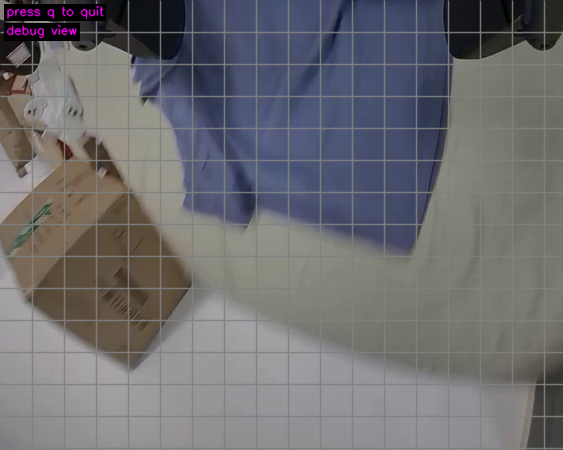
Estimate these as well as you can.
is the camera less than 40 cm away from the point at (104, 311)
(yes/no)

no

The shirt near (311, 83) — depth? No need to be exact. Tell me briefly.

It's 28 cm away.

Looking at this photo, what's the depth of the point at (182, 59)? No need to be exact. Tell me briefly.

33 cm.

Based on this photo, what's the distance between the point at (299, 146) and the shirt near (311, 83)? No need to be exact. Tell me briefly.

About 10 cm, straight-line.

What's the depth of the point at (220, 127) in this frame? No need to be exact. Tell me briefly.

41 cm.

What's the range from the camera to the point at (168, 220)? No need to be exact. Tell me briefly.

Around 82 cm.

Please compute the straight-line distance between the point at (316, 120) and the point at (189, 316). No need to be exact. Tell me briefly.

109 cm

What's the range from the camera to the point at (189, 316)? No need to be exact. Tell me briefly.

Depth: 116 cm.

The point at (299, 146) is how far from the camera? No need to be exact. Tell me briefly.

That's 36 cm.

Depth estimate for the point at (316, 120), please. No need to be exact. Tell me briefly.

Around 32 cm.

